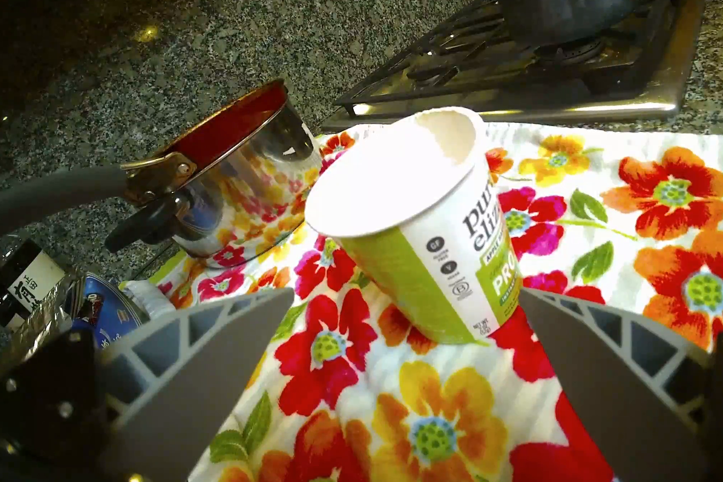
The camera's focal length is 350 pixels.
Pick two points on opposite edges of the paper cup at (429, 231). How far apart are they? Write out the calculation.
True span: about 6.6 cm
Edge pixels: (378, 285), (488, 170)
Span in pixels = sqrt((488 - 378)^2 + (285 - 170)^2) = 159 px
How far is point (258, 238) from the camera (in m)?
0.331
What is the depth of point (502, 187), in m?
0.255
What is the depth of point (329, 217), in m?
0.149
